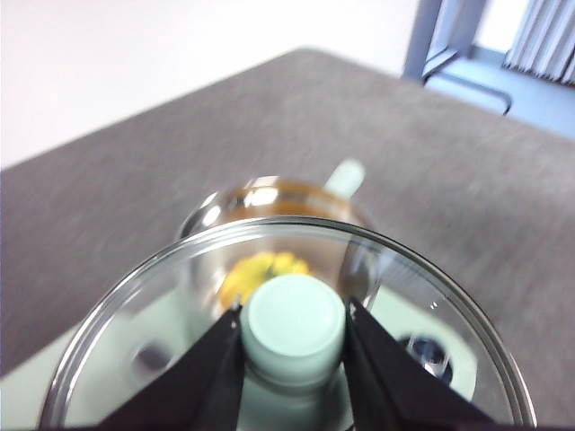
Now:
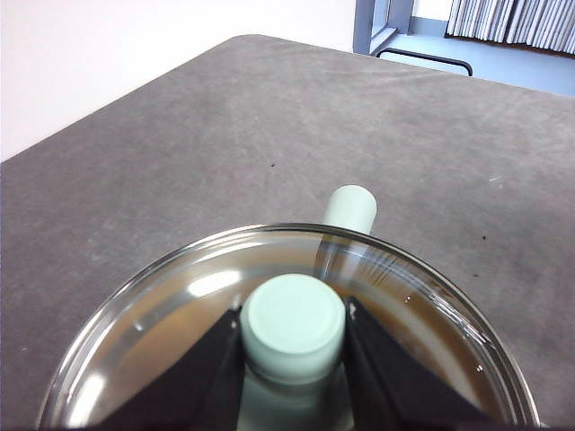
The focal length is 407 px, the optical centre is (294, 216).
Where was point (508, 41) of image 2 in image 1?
[565, 80]
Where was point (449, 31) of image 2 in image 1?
[506, 63]
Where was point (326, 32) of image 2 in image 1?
[379, 52]
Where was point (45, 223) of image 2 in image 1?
[147, 165]
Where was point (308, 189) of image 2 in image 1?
[331, 171]
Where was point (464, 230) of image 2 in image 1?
[437, 216]
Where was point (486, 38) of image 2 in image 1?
[542, 73]
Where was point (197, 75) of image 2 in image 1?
[263, 77]
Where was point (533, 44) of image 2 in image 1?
out of view
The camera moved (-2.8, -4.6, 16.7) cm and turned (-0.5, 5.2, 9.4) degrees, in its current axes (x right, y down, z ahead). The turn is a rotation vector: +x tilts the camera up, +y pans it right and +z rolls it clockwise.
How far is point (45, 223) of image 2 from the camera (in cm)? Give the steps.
In image 1: (147, 165)
Lens distortion: small
With the camera's turn undone = (147, 165) rotated by (0.5, -5.2, -9.4) degrees = (97, 188)
Disparity in x = 97 - 45 = 52 px
Pixels from centre = 97 - 294 = -197 px
Depth = (focal length × move right - pixels from centre × move ahead) / disparity = (407 × (-2.8) - (-197) × 16.7) / 52 = (-1139.6 - (-3289.9)) / 52 = 2150.3 / 52 = 41.4 cm
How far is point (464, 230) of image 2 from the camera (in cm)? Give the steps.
In image 1: (437, 216)
Lens distortion: small
With the camera's turn undone = (437, 216) rotated by (0.5, -5.2, -9.4) degrees = (395, 193)
Disparity in x = 395 - 464 = -69 px
Pixels from centre = 395 - 294 = 101 px
Depth = (focal length × move right - pixels from centre × move ahead) / disparity = (407 × (-2.8) - 101 × 16.7) / (-69) = (-1139.6 - 1686.7) / (-69) = -2826.3 / (-69) = 41.0 cm
